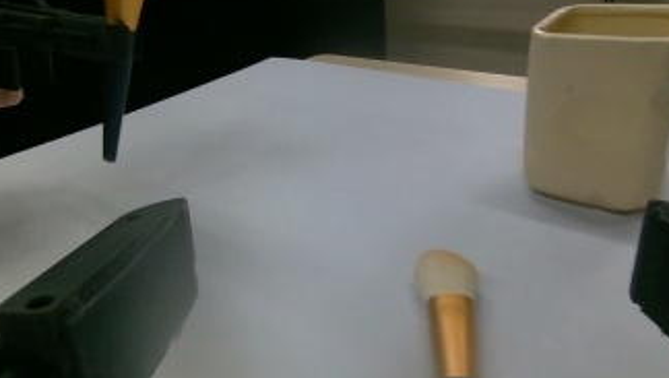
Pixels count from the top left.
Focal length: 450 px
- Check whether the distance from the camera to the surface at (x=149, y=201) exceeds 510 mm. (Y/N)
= N.
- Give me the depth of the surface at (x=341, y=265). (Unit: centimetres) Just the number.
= 26.9
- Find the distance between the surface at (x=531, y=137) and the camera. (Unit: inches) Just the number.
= 10.8
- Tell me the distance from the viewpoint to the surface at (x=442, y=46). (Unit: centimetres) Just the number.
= 168.5
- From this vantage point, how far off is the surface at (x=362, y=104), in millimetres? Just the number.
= 486
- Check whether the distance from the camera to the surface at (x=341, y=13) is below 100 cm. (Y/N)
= N.
